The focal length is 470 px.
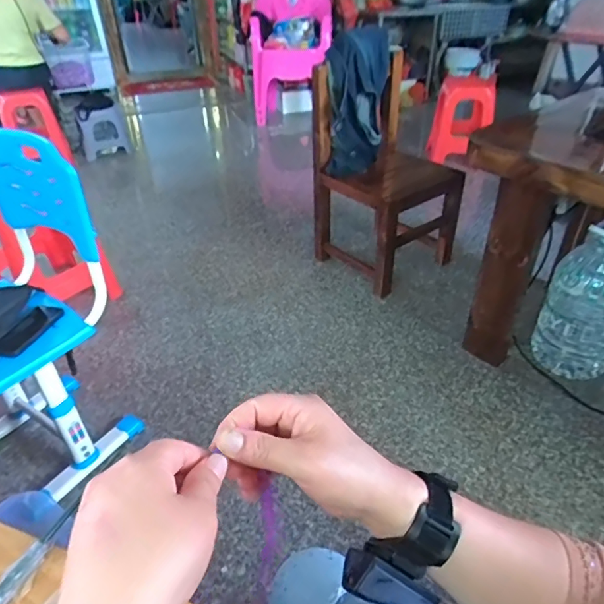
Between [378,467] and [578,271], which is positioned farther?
[578,271]

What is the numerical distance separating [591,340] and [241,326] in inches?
43.37

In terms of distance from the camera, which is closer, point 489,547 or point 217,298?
point 489,547

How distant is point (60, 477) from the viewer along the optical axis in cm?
117.0

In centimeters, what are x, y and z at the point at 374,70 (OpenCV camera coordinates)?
(26.5, -84.3, 171.7)

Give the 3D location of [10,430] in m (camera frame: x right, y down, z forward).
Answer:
(-0.811, 0.357, 1.312)

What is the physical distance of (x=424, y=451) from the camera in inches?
49.51

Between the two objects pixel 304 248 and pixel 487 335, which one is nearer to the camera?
pixel 487 335

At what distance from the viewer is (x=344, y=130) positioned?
5.644 ft

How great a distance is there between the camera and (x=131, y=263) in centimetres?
205.4

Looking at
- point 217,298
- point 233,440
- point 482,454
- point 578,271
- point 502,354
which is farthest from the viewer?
point 217,298

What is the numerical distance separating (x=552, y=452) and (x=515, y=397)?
0.629 ft

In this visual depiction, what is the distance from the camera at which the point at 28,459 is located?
1.245 metres

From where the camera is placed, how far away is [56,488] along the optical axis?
3.808 feet

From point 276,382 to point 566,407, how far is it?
2.806 ft

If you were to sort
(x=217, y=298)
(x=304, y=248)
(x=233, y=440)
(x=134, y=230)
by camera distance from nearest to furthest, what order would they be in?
(x=233, y=440) < (x=217, y=298) < (x=304, y=248) < (x=134, y=230)

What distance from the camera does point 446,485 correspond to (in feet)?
1.139

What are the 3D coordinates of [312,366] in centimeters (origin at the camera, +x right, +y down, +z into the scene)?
(3.5, 20.6, 151.5)

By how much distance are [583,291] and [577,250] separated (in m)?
0.137

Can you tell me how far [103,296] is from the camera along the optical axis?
107.7 cm

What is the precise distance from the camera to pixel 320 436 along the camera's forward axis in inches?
12.86

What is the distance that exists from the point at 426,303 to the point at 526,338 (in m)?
0.375

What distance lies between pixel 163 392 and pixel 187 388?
73 millimetres
